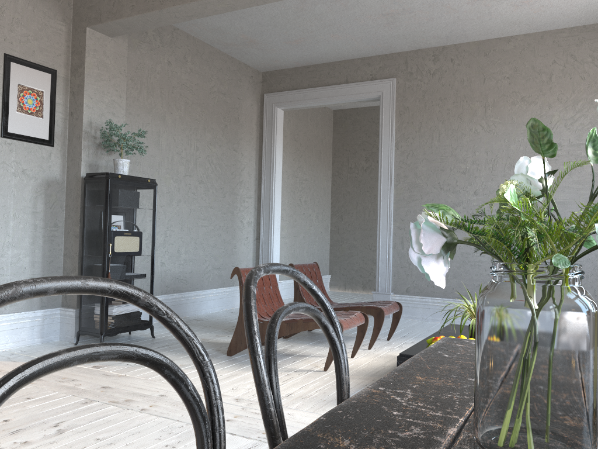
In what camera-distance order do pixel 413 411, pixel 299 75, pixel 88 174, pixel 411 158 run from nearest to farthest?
pixel 413 411, pixel 88 174, pixel 411 158, pixel 299 75

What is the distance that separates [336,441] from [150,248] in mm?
4396

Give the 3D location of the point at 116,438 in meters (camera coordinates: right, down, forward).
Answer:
(-0.96, 1.01, 2.43)

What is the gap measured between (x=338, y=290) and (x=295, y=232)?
63.8 inches

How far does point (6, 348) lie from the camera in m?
4.15

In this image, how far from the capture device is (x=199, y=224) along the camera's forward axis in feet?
20.5

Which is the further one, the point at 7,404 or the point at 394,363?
the point at 394,363

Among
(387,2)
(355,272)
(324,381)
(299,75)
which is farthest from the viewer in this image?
(355,272)

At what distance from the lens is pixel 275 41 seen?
6.22 m

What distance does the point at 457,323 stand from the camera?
19.7 ft

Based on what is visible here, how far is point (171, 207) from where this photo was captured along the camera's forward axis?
5.83 m

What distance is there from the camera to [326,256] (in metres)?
9.30

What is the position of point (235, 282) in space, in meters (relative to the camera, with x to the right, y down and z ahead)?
(-1.14, 0.77, 6.91)

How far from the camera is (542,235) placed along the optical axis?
543 mm

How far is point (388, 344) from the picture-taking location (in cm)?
478

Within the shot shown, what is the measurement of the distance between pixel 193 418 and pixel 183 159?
219 inches

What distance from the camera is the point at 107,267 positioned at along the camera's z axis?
169 inches

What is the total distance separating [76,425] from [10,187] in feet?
8.01

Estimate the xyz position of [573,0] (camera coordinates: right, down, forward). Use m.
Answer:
(2.41, -2.15, 4.96)

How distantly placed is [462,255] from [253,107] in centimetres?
348

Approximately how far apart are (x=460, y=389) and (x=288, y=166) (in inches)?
290

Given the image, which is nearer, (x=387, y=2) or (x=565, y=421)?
(x=565, y=421)
